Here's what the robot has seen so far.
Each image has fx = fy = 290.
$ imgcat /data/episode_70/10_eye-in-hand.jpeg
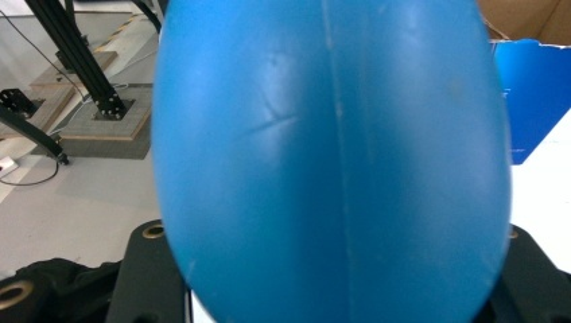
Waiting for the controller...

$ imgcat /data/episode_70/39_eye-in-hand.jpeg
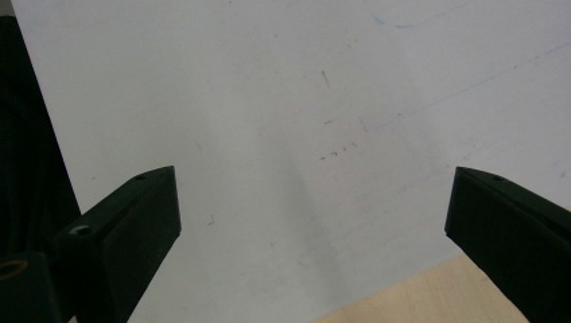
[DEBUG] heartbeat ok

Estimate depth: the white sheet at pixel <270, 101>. About 25 centimeters.
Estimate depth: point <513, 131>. About 25 centimeters.
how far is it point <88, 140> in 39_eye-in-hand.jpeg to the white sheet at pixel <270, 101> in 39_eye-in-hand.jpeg About 16 centimeters.
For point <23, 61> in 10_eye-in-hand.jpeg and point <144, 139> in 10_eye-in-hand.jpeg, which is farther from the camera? Point <23, 61> in 10_eye-in-hand.jpeg.
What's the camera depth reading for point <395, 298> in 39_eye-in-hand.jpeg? About 23 centimeters.
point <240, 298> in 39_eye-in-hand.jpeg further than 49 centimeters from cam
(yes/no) No.
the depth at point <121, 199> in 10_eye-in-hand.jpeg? About 121 centimeters.
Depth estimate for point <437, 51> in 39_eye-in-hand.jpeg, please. About 26 centimeters.
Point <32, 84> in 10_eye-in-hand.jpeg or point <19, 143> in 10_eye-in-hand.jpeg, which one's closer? Point <19, 143> in 10_eye-in-hand.jpeg.
